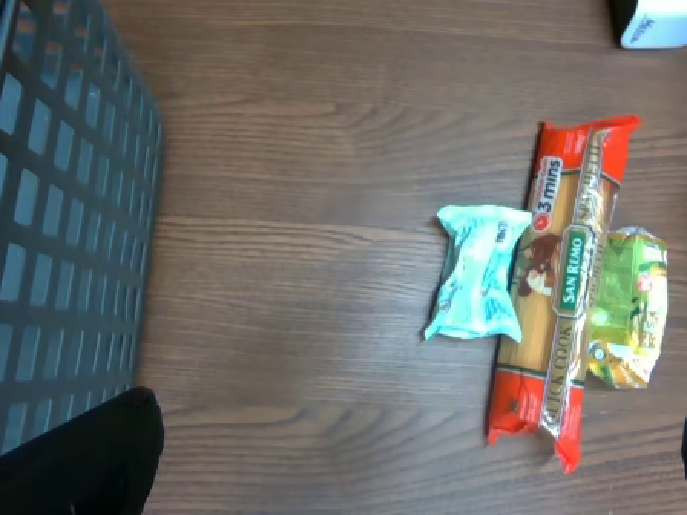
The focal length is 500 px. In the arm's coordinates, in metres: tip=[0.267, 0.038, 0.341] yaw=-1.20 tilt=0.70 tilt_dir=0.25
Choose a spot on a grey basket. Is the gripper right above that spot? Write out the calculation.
Grey basket: pixel (42, 117)
Spot straight below the gripper: (371, 374)
Gap right in the image ≈ -0.178 m
Gap up in the image ≈ 0.130 m
Image right, in the arm's axes = (cos(yaw), sin(yaw)) = (cos(-1.20), sin(-1.20)) = (0.362, -0.932)
Image up, in the arm's axes = (-sin(yaw), cos(yaw)) = (0.932, 0.362)
Move = gap right × image right + gap up × image up = -0.178 × (0.362, -0.932) + 0.130 × (0.932, 0.362) = (0.057, 0.213) m
New position = tip + move = (0.267, 0.038) + (0.057, 0.213) = (0.324, 0.251) m
Distance to move = √(0.057² + 0.213²) = 0.220 m
Lined up (within 0.02 m)? 0.220 ≥ 0.02, so no
